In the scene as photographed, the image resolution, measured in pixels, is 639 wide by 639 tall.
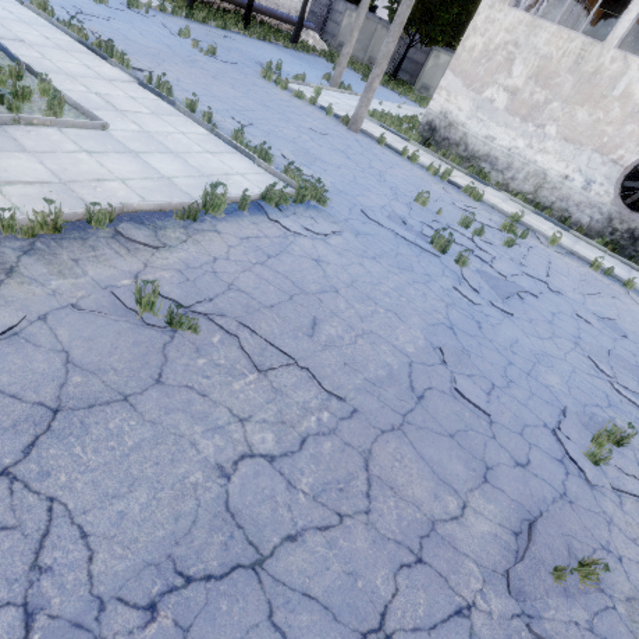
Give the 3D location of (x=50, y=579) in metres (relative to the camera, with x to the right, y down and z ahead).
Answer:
(-1.79, 1.73, 2.65)

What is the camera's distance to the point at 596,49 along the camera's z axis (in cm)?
1743

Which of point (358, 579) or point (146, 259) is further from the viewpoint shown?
point (146, 259)

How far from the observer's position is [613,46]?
1718cm

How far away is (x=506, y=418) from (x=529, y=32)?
17.5m

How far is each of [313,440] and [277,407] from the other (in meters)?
0.54

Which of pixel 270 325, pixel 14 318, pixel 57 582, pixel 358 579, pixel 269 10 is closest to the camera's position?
pixel 57 582

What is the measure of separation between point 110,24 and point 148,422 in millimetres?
18686

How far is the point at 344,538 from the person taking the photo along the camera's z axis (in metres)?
3.85

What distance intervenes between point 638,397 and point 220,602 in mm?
8764

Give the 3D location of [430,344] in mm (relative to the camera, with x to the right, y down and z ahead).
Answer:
(1719, 433, 7259)

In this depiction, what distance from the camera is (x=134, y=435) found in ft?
12.4

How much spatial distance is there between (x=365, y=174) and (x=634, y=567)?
449 inches

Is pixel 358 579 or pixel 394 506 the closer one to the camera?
pixel 358 579

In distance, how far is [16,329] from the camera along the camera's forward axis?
4.14 m

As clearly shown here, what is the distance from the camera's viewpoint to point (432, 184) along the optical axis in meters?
16.2

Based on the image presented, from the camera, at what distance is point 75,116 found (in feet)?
29.2

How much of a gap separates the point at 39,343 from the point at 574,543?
6032 millimetres

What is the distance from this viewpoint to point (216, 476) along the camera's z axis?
3.79m

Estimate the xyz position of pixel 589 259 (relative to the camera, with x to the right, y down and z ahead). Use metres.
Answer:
(8.62, -1.83, 15.63)

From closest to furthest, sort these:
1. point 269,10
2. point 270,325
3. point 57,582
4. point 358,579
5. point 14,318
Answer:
point 57,582 → point 358,579 → point 14,318 → point 270,325 → point 269,10

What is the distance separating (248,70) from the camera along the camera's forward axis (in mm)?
20117

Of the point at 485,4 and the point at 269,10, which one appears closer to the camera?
the point at 485,4
